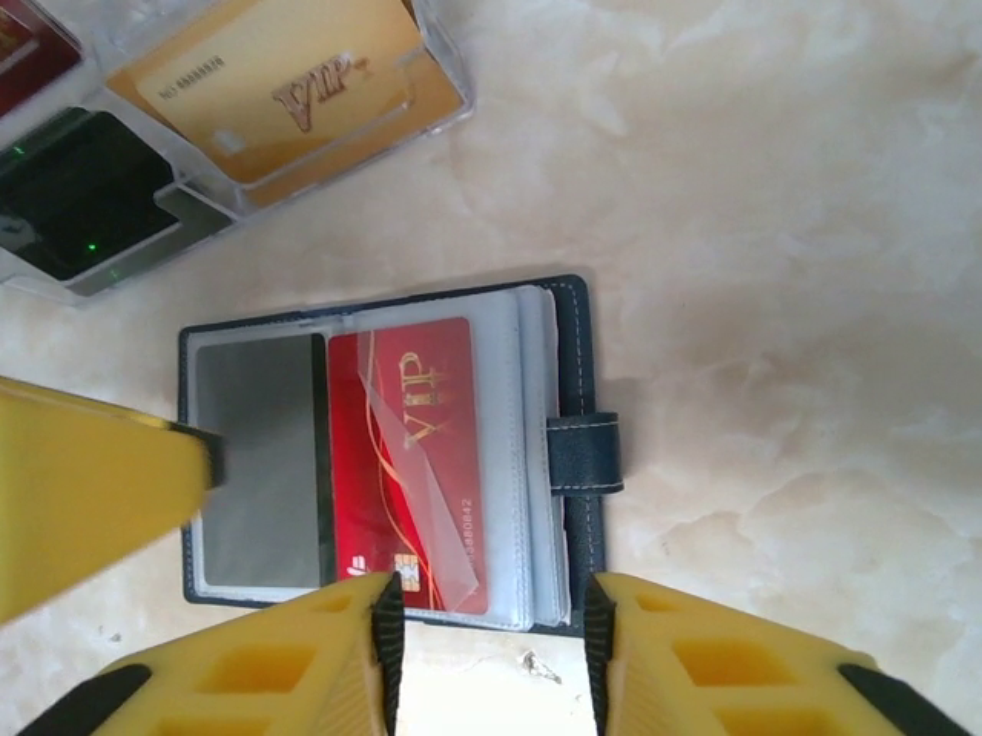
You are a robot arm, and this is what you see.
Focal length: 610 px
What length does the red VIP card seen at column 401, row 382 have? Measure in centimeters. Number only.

8.5

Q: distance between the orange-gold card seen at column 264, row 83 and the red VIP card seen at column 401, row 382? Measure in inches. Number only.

4.1

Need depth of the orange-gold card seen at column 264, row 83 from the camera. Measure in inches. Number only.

7.4

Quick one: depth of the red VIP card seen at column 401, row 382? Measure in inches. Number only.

7.3

